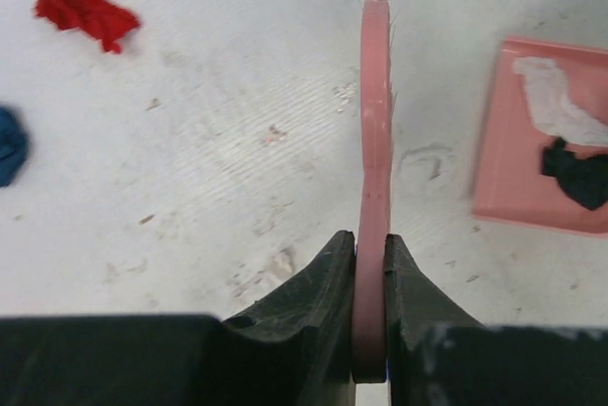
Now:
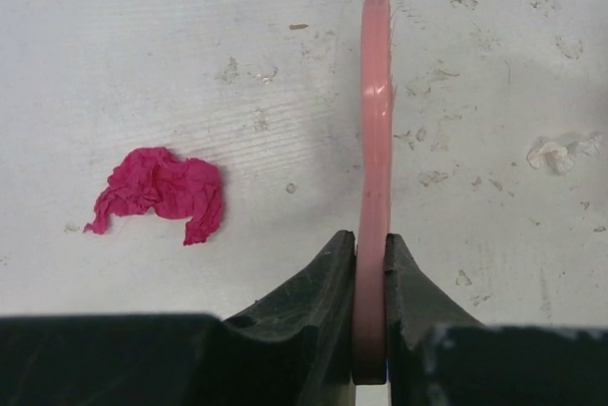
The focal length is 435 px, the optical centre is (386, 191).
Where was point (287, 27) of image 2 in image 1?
[138, 223]
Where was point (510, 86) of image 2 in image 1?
[343, 192]
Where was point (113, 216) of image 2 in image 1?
hidden
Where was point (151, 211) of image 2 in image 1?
hidden
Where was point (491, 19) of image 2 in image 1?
[304, 142]
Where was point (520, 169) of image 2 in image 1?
hidden
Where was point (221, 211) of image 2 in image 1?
hidden
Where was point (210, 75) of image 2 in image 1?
[99, 282]
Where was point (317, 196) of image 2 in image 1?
hidden
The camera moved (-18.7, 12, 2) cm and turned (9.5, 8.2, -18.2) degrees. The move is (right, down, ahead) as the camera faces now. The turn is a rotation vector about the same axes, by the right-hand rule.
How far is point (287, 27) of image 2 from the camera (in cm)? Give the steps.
Same point in image 1: (138, 223)
Lens distortion: small
Without the rotation = (138, 223) rotated by (-9.5, -8.2, 18.2) degrees = (36, 203)
Disparity in x = 36 - 287 = -251 px
Pixels from centre = 36 - 386 = -350 px
Depth = (focal length * move right - pixels from centre * move ahead) / disparity = (435 * (-18.7) - (-350) * 2) / (-251) = (-8134.5 - (-700)) / (-251) = -7434.5 / (-251) = 29.6 cm
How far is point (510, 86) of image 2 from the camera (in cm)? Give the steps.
Same point in image 1: (343, 192)
Lens distortion: small
Without the rotation = (343, 192) rotated by (-9.5, -8.2, 18.2) degrees = (269, 240)
Disparity in x = 269 - 510 = -241 px
Pixels from centre = 269 - 386 = -117 px
Depth = (focal length * move right - pixels from centre * move ahead) / disparity = (435 * (-18.7) - (-117) * 2) / (-241) = (-8134.5 - (-234)) / (-241) = -7900.5 / (-241) = 32.8 cm
